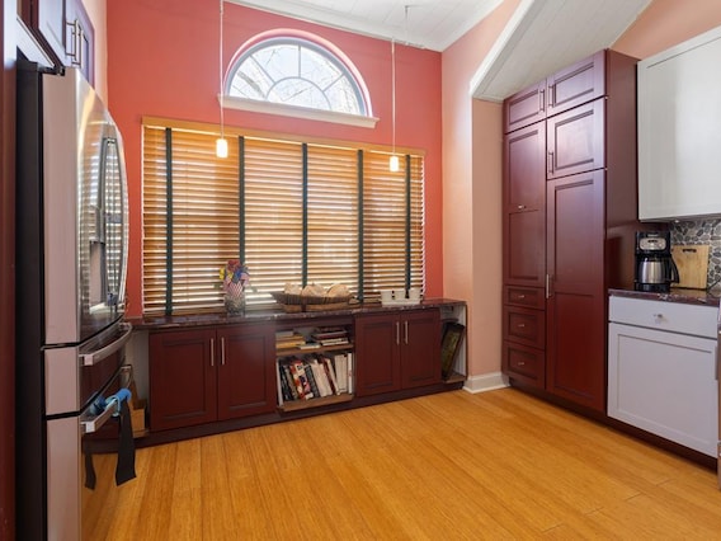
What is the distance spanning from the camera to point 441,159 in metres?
4.03

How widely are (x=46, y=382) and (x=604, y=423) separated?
127 inches

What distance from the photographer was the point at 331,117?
3546 millimetres

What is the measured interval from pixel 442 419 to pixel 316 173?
227cm

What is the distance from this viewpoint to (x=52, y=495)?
1.41 metres

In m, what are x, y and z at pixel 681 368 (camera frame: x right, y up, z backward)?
(1.87, -0.57, -2.29)

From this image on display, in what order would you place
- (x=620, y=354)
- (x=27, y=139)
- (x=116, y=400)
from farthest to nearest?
1. (x=620, y=354)
2. (x=116, y=400)
3. (x=27, y=139)

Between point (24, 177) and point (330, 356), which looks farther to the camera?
point (330, 356)

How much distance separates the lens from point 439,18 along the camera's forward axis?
3580 millimetres

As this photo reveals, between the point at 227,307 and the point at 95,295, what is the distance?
57.4 inches

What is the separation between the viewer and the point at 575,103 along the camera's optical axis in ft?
9.57

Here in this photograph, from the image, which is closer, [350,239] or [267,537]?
[267,537]

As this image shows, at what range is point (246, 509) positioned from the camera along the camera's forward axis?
1962 millimetres

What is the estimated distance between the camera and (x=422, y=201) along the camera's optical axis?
3978 mm

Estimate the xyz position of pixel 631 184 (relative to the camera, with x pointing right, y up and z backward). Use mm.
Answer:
(1923, 607, -2788)

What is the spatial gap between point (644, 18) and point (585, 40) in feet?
1.32

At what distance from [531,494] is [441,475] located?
468mm

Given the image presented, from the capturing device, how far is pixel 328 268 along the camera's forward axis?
360 centimetres

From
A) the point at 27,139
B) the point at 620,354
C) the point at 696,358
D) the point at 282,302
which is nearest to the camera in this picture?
the point at 27,139

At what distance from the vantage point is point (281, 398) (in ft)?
10.0

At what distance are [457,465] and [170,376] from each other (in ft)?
6.22

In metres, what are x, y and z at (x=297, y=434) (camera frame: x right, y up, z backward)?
(-0.43, -1.14, -2.79)

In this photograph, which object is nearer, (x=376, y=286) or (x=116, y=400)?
(x=116, y=400)
